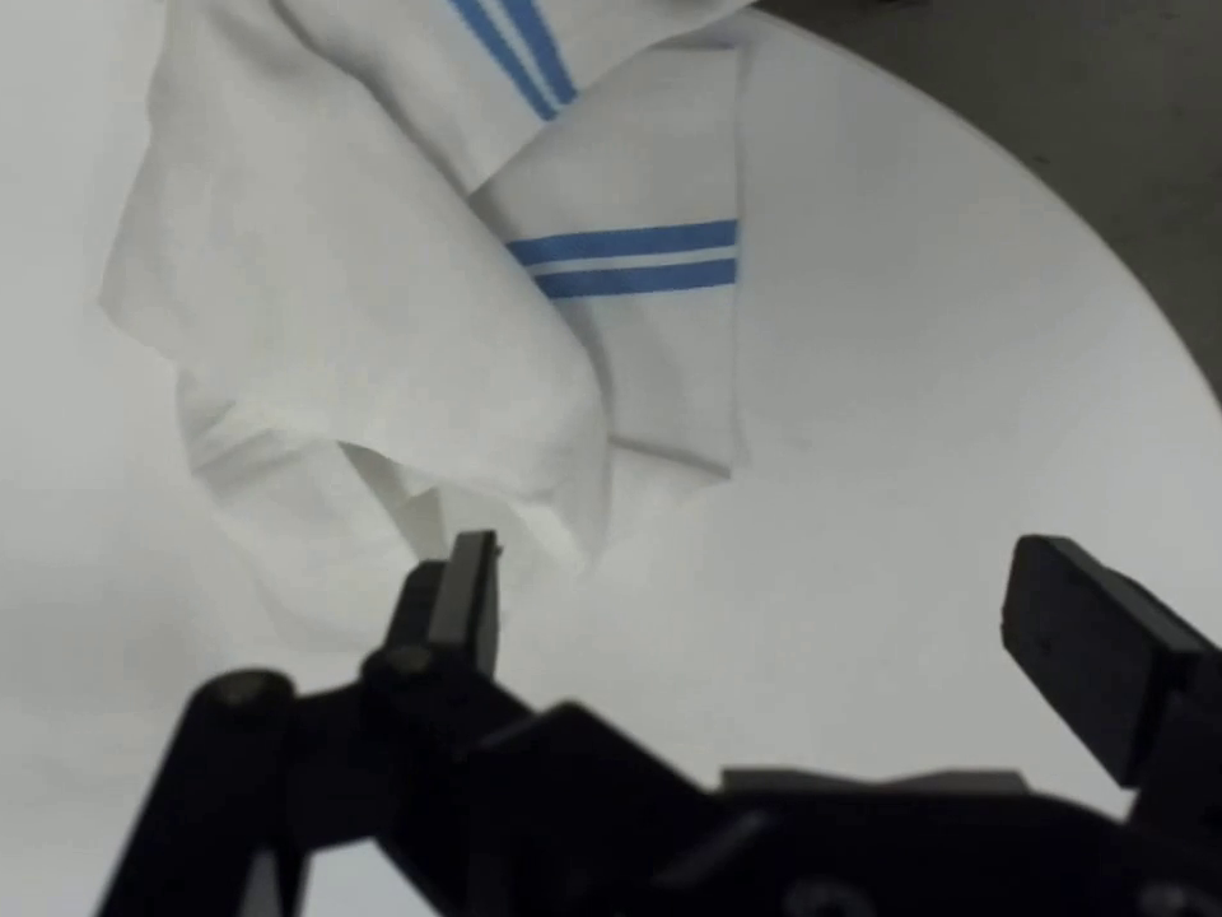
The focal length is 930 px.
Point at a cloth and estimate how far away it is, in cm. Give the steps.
Position in the image: (404, 405)
Opposite edges: (113, 320), (728, 324)
Span in the image = √((728 − 113)² + (324 − 320)²) = 615 px
Physical span ≈ 22.7 cm
Depth = focal length × physical span / span in the image = 930 × 22.7 / 615 = 34.3 cm
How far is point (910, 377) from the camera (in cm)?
36.7
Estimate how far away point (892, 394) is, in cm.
36.9
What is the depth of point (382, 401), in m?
0.36
